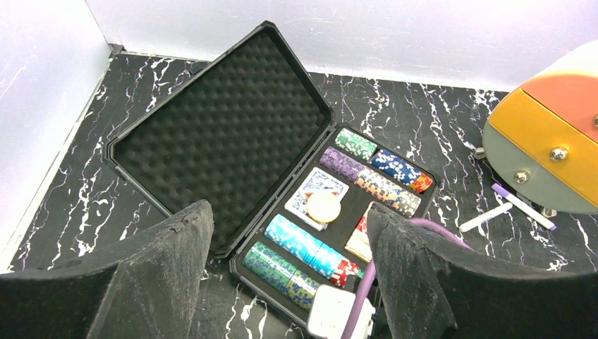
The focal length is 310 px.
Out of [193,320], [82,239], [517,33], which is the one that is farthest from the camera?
[517,33]

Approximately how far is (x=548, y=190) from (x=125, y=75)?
2.759 ft

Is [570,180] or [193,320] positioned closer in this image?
[193,320]

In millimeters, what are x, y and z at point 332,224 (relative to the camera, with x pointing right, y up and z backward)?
(59, -78, -464)

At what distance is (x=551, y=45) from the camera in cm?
63.9

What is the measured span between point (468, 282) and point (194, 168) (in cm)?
40.6

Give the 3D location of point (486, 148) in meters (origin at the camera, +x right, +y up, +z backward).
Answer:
(0.365, 0.045, -0.571)

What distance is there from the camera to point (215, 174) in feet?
1.464

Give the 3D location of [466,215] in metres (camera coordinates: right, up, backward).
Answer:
(0.315, -0.079, -0.552)

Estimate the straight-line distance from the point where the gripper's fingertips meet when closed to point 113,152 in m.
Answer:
0.292

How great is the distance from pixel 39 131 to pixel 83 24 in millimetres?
247

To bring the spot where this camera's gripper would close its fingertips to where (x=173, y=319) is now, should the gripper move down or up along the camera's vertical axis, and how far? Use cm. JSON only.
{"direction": "down", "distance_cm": 3.2}

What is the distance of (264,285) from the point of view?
1.351ft

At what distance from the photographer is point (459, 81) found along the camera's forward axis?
2.373 ft

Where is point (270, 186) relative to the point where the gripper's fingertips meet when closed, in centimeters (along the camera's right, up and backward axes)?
(-3.5, -0.5, -34.4)

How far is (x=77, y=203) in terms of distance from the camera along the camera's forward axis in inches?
19.56

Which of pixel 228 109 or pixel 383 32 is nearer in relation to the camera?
pixel 228 109

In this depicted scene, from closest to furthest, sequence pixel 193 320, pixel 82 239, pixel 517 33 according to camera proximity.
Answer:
pixel 193 320 < pixel 82 239 < pixel 517 33

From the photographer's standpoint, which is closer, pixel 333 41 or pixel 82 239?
pixel 82 239

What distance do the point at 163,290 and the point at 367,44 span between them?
67.9 cm

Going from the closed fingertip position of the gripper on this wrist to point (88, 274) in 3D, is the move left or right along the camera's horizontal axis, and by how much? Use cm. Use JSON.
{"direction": "left", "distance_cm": 3.9}

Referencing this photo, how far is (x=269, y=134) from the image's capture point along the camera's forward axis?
19.91 inches

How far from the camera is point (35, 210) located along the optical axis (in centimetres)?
48.5

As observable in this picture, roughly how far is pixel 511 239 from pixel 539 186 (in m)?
0.104

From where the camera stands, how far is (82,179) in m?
0.519

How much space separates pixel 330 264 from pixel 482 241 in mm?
301

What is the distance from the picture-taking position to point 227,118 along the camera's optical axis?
463mm
